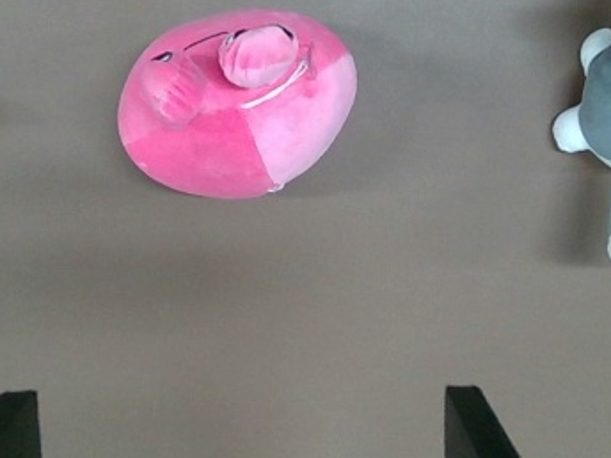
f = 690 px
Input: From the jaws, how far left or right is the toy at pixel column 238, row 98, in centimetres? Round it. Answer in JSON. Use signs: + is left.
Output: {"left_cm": 2}
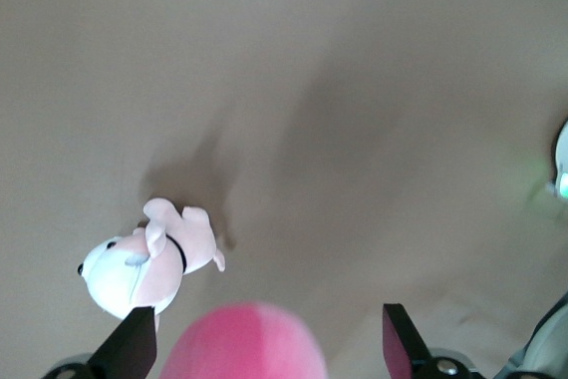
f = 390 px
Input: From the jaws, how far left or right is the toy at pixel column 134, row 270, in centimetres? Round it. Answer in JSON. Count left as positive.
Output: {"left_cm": 17}
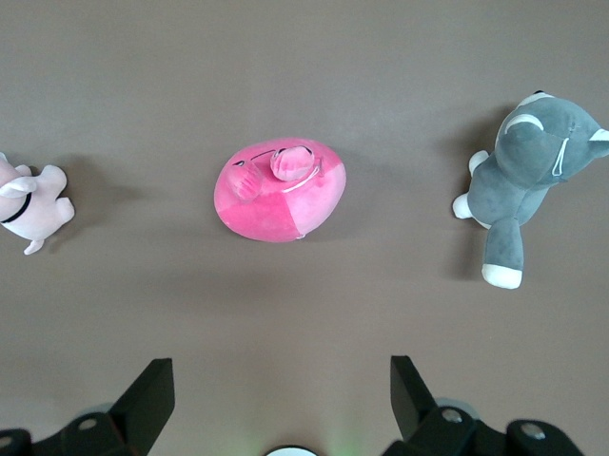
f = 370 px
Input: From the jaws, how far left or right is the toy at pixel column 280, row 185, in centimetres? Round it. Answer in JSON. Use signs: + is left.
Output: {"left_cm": 2}
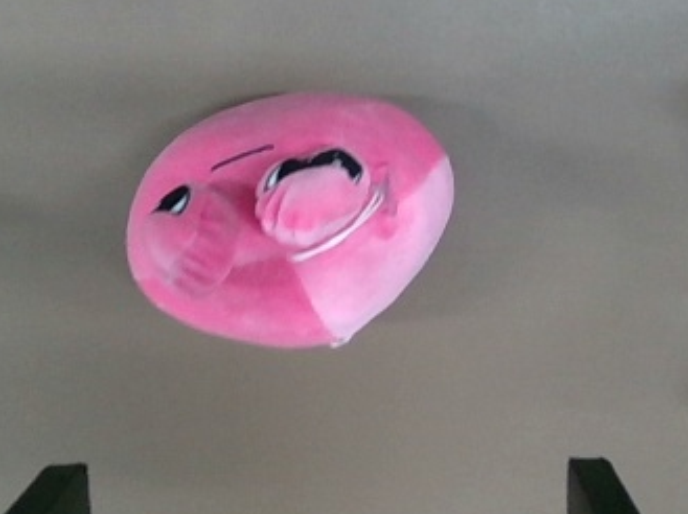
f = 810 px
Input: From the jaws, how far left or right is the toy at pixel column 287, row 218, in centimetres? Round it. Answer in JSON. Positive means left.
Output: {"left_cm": 3}
